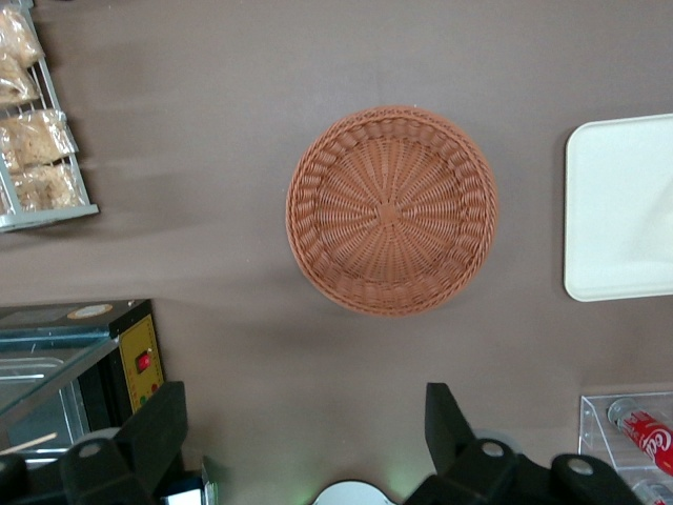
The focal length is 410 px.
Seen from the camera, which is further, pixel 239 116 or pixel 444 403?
pixel 239 116

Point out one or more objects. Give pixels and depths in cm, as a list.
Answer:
- tray [620,210]: 60.2 cm
- reddish-brown wicker basket [391,208]: 60.6 cm

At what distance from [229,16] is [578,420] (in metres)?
0.836

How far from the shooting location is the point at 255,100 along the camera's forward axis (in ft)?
1.957

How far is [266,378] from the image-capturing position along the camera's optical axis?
69.2 cm

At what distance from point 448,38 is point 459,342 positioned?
0.455 meters

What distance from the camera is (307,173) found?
22.37 inches

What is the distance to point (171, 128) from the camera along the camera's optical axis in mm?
611

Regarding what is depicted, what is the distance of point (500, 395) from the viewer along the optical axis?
67.8 centimetres

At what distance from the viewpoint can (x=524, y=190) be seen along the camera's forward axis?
605 mm

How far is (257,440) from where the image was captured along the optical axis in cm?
72.0

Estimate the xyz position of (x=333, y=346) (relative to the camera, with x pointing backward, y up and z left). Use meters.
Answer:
(-0.674, -0.146, 0.009)

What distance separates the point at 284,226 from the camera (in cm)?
63.5

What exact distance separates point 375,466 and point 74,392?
19.53 inches

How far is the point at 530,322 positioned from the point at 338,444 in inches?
15.19

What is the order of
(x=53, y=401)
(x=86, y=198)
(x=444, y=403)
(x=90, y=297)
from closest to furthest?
(x=444, y=403) → (x=53, y=401) → (x=86, y=198) → (x=90, y=297)

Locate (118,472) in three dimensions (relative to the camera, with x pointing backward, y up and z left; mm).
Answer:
(-96, -51, 52)

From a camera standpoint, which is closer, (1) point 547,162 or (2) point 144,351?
(1) point 547,162
